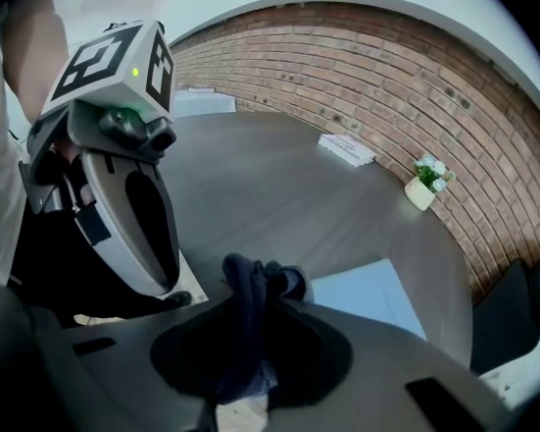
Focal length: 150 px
[request] Find the distance between the point at (131, 233) and the camera. In millimeters, please.
[reply] approx. 65 mm
[request] is there a notebook here
Reply YES or NO.
[reply] YES
[request] What's the distance from my viewpoint to the cloth at pixel (251, 301), in millimeters? Don't guess: give unknown if it isn't shown.
[reply] approx. 88 mm
[request] Report the depth value at the point at (272, 234). In millimeters, please.
[reply] approx. 200 mm
